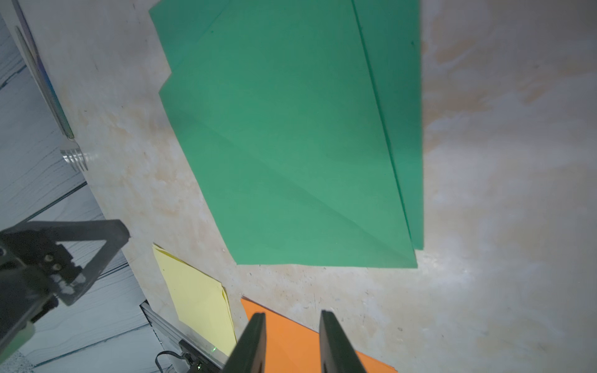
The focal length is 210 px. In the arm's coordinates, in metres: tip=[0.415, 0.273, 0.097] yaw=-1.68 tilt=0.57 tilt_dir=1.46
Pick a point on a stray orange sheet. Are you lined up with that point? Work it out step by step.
Stray orange sheet: at (293, 342)
Spot straight below the gripper: (353, 227)
Error right in the image ≈ -0.054 m
Error up in the image ≈ -0.183 m
Image right, in the arm's axes = (cos(yaw), sin(yaw)) = (cos(-1.68), sin(-1.68)) = (-0.109, -0.994)
Image up, in the arm's axes = (-sin(yaw), cos(yaw)) = (0.994, -0.109)
Move = error right × image right + error up × image up = -0.054 × (-0.109, -0.994) + (-0.183) × (0.994, -0.109) = (-0.176, 0.074) m
New position = tip + move = (0.415, 0.273) + (-0.176, 0.074) = (0.239, 0.347) m
Length of the move = √((-0.176)² + 0.074²) = 0.191 m
Lined up (within 0.02 m)? 0.191 ≥ 0.02, so no
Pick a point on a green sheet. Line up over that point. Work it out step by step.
Green sheet: at (268, 97)
Spot straight below the gripper: (353, 227)
Error right in the image ≈ -0.070 m
Error up in the image ≈ 0.080 m
Image right, in the arm's axes = (cos(yaw), sin(yaw)) = (cos(-1.68), sin(-1.68)) = (-0.109, -0.994)
Image up, in the arm's axes = (-sin(yaw), cos(yaw)) = (0.994, -0.109)
Move = error right × image right + error up × image up = -0.070 × (-0.109, -0.994) + 0.080 × (0.994, -0.109) = (0.087, 0.061) m
New position = tip + move = (0.415, 0.273) + (0.087, 0.061) = (0.502, 0.334) m
Length of the move = √(0.087² + 0.061²) = 0.106 m
Lined up to begin with (within 0.02 m)? 0.106 ≥ 0.02, so no
